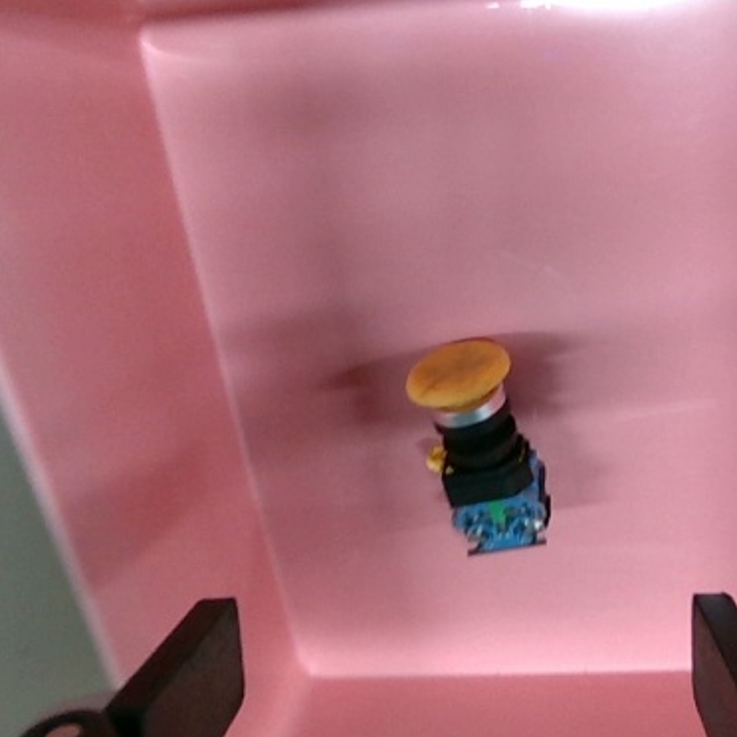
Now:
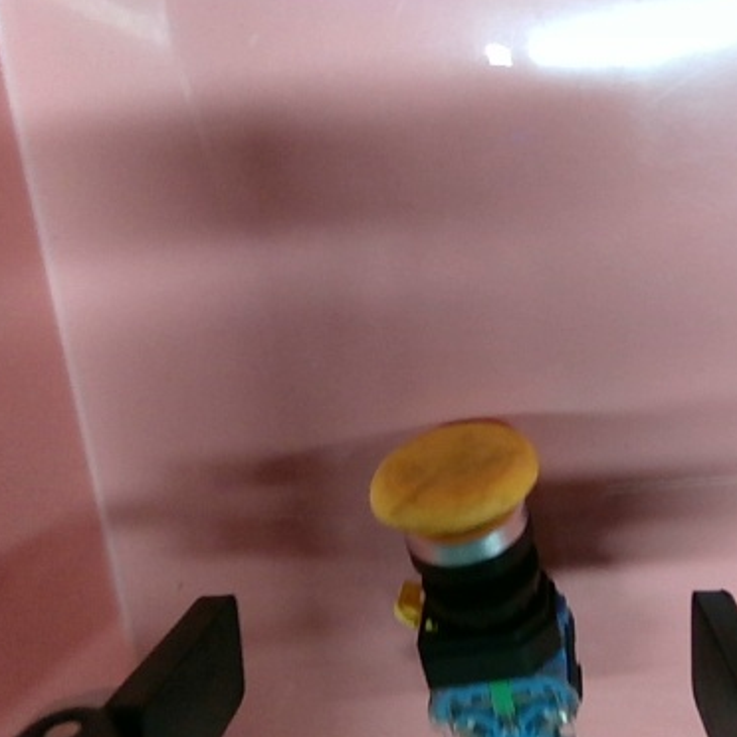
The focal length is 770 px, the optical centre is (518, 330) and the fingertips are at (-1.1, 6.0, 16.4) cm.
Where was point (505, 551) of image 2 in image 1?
[492, 415]
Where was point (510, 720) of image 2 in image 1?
[503, 526]
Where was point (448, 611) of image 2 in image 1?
[459, 457]
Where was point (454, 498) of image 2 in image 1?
[458, 384]
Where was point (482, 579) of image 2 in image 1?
[479, 434]
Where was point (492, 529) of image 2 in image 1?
[483, 403]
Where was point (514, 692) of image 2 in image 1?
[504, 508]
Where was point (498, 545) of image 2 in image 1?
[487, 412]
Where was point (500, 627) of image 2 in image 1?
[492, 466]
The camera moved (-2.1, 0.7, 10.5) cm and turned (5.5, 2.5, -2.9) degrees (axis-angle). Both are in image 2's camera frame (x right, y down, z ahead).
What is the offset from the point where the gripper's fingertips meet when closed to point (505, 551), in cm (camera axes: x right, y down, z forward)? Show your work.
Match in image 1: (492, 415)
Lens distortion: small
Without the rotation = (492, 415) rotated by (-5.5, -2.5, 2.9) degrees = (451, 489)
Parallax in y = 489 − 551 = -62 px
Pixels from centre = 489 − 330 = 159 px
Depth = (focal length × move down − pixels from centre × move ahead) / parallax = (770 × 0.7 − 159 × 10.5) / (-62) = (539 − 1669.5) / (-62) = -1130.5 / (-62) = 18.2 cm
Right of the camera = (x − centre x) × depth / focal length = (505 − 518) × 18.2 / 770 = -0.3 cm
Down from the camera = (y − centre y) × depth / focal length = (551 − 330) × 18.2 / 770 = 5.2 cm
From the fingertips = (right, down, depth) − fingertips = (-0.3, 5.2, 18.2) − (-1.1, 6.0, 16.4) = (0.8, -0.8, 1.8) cm
Between the fingers? no
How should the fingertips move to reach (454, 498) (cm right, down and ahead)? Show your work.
Match in image 1: (458, 384)
Lens distortion: small
Without the rotation = (458, 384) rotated by (-5.5, -2.5, 2.9) degrees = (419, 455)
Parallax in y = 455 − 498 = -43 px
Pixels from centre = 455 − 330 = 125 px
Depth = (focal length × move down − pixels from centre × move ahead) / parallax = (770 × 0.7 − 125 × 10.5) / (-43) = (539 − 1312.5) / (-43) = -773.5 / (-43) = 18.0 cm
Right of the camera = (x − centre x) × depth / focal length = (454 − 518) × 18.0 / 770 = -1.5 cm
Down from the camera = (y − centre y) × depth / focal length = (498 − 330) × 18.0 / 770 = 3.9 cm
From the fingertips = (right, down, depth) − fingertips = (-1.5, 3.9, 18.0) − (-1.1, 6.0, 16.4) = (-0.4, -2.1, 1.6) cm
Between the fingers? no
